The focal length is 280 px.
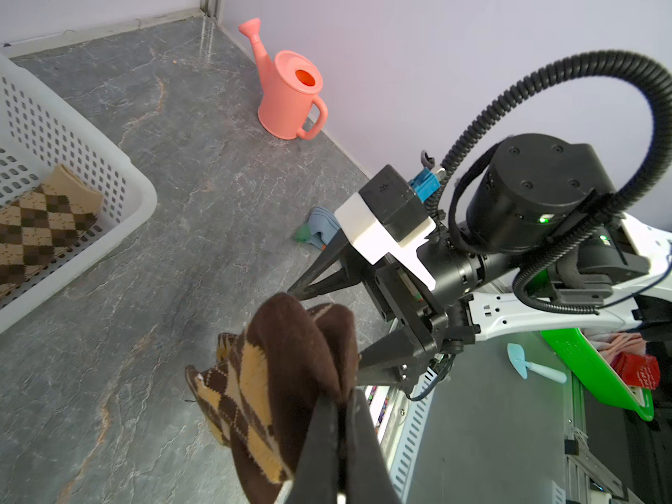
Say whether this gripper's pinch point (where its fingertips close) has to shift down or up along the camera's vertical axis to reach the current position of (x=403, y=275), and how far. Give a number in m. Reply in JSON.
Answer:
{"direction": "up", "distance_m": 0.033}

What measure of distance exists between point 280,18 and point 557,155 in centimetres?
65.1

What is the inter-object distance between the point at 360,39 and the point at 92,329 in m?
0.62

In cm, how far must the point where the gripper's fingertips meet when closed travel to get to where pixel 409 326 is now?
11.1

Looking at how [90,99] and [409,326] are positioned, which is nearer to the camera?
[409,326]

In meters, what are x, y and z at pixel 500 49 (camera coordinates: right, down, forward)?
(0.275, -0.318, 0.473)

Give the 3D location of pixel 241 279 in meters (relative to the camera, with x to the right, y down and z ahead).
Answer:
(-0.145, 0.039, 0.438)

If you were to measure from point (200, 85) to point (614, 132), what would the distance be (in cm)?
74.3

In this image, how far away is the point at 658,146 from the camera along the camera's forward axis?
125mm

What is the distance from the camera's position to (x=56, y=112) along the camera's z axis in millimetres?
307

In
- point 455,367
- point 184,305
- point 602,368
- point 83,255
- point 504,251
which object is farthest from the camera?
point 602,368

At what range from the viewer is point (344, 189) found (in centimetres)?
62.3

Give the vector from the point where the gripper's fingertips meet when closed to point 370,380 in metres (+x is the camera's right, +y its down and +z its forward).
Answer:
(0.022, 0.025, 0.081)

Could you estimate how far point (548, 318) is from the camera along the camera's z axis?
1.250ft

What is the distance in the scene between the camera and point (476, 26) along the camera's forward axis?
468mm

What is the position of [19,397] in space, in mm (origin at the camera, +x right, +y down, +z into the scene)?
(-320, 137, 285)

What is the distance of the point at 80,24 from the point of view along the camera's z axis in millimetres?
468

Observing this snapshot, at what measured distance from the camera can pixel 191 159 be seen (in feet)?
1.55

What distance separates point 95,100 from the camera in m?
0.43

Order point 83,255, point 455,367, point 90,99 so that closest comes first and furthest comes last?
1. point 83,255
2. point 90,99
3. point 455,367

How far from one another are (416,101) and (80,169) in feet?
1.84

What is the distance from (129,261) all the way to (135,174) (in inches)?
4.71

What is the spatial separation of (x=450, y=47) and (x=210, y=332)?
1.937 feet

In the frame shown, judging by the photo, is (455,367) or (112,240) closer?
(112,240)

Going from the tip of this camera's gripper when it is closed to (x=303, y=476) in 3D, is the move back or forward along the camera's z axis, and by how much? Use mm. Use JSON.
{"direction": "back", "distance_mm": 33}

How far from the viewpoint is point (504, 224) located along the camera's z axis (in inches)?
6.64

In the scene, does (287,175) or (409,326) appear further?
(287,175)
